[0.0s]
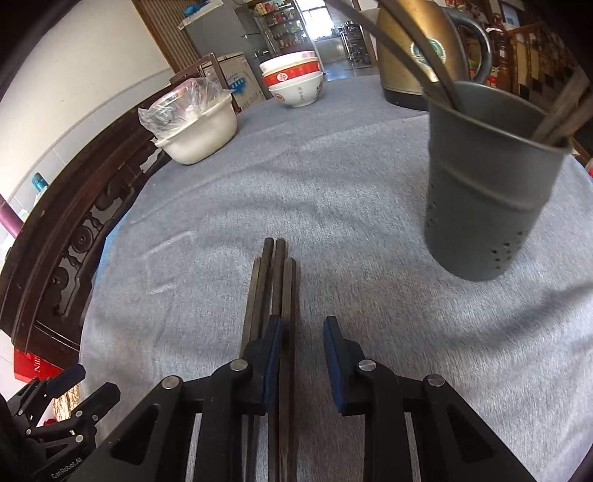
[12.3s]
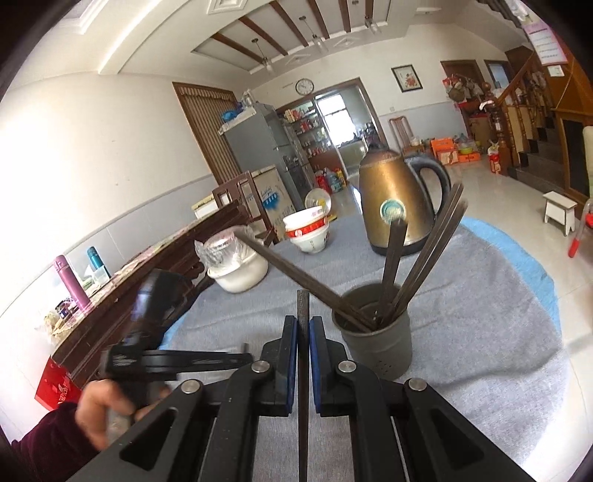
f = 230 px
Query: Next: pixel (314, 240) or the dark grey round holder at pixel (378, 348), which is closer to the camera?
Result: dark grey round holder at pixel (378, 348)
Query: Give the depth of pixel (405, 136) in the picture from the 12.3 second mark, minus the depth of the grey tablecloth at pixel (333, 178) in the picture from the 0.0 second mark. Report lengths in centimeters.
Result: 334.0
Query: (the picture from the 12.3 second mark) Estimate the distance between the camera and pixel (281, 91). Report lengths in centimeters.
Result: 366.2
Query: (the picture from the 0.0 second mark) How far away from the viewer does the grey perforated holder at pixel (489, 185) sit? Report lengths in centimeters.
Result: 6.4
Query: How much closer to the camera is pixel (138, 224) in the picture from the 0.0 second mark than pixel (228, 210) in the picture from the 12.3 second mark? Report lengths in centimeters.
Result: 64.9
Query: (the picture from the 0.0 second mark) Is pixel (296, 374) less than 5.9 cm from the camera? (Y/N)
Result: N
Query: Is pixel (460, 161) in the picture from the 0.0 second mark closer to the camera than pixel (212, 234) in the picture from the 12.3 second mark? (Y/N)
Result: Y
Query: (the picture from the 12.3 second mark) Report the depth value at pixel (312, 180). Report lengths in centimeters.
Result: 380.3
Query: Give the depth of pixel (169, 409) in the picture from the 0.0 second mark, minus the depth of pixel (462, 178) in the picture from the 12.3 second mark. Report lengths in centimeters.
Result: -224.8
